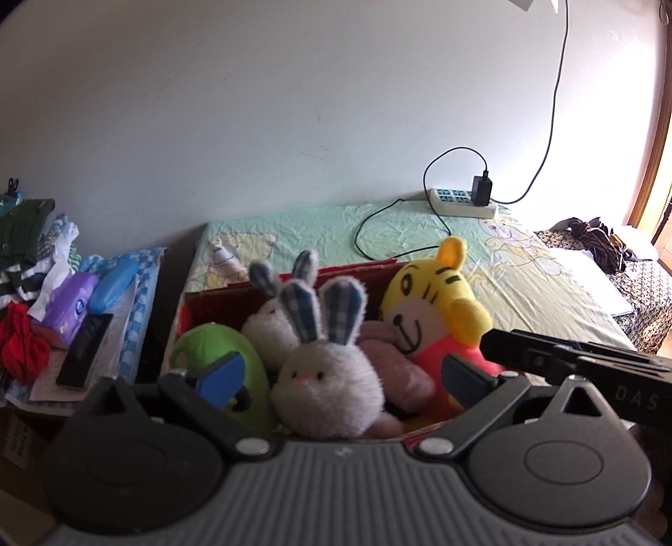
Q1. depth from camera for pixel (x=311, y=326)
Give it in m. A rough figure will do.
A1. I'd estimate 0.23 meters.

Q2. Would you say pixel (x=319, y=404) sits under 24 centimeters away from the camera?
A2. Yes.

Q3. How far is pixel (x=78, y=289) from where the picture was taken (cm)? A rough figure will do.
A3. Close to 41 centimeters.

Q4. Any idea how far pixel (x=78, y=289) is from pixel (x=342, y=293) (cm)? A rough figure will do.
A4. Looks like 52 centimeters.

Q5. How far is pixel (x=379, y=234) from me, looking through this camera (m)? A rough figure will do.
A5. Estimated at 0.63 meters.

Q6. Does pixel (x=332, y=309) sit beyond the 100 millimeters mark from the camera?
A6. Yes.

